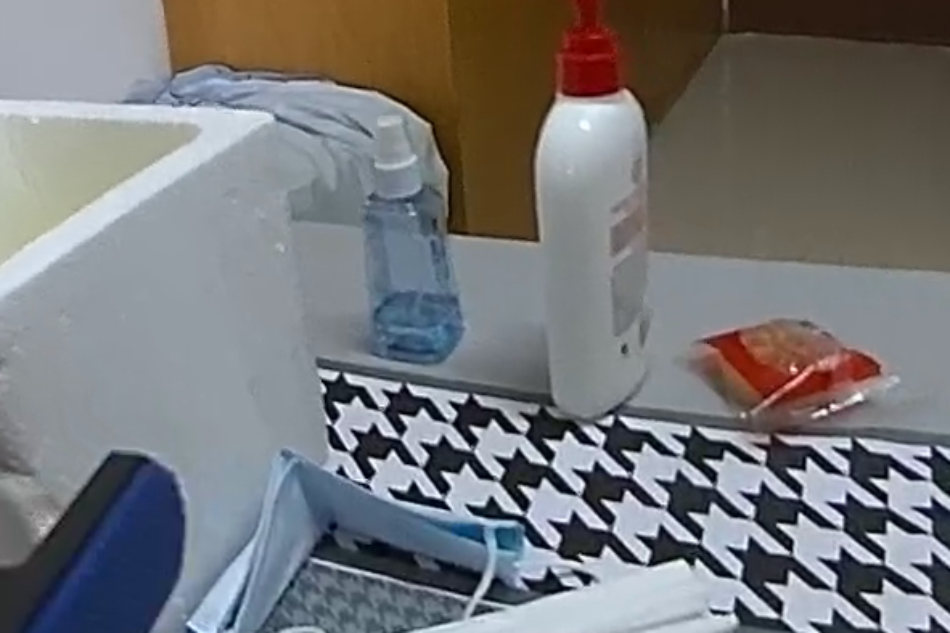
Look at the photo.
**Question:** After rotating the image 360 degrees, does the red snack packet at [783, 363] appear to the left of the white pump bottle at [592, 228]?
**Answer:** No.

**Question:** If y increases upward from the bottom of the image, is the y of the red snack packet at [783, 363] minus the y of the white pump bottle at [592, 228] positive or negative?
**Answer:** Negative.

**Question:** Would a gripper moving from the small blue spray bottle at [409, 259] to the white pump bottle at [592, 228] need to go rightward in the frame?
**Answer:** Yes.

**Question:** To list the red snack packet at [783, 363] ahead of the small blue spray bottle at [409, 259] when naming things across the image from one edge to the other, which edge, right or left, do you begin at?
**Answer:** Right.

**Question:** If you read the image row by row starting at the top edge, which of the red snack packet at [783, 363] or the white pump bottle at [592, 228] comes up first?
**Answer:** The white pump bottle.

